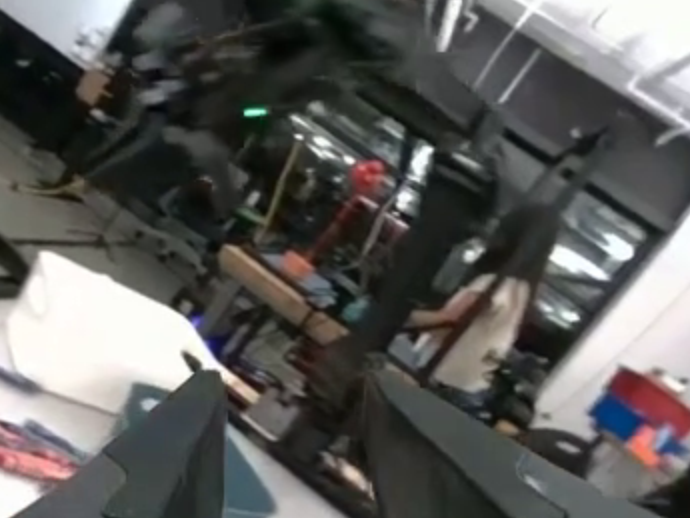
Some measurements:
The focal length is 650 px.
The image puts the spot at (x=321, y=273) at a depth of 2.49 metres.
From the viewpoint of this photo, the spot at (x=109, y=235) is 4.34 metres away.
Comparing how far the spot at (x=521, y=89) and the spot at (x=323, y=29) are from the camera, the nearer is the spot at (x=323, y=29).
